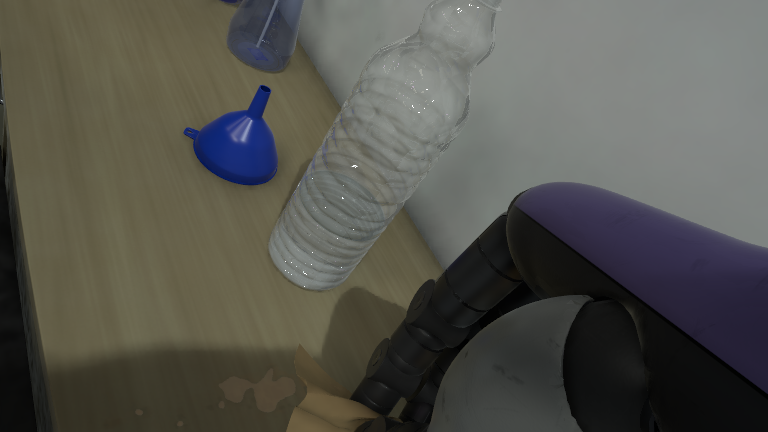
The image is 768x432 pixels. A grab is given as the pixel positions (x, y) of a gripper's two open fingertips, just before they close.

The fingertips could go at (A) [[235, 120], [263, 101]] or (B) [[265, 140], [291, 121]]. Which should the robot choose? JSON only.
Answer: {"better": "A", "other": "misses"}

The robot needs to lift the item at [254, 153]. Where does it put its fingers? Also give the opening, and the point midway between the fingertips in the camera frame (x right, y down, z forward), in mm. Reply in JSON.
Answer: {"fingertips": [[227, 108], [279, 118]], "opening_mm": 55, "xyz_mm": [-130, -102, 484]}

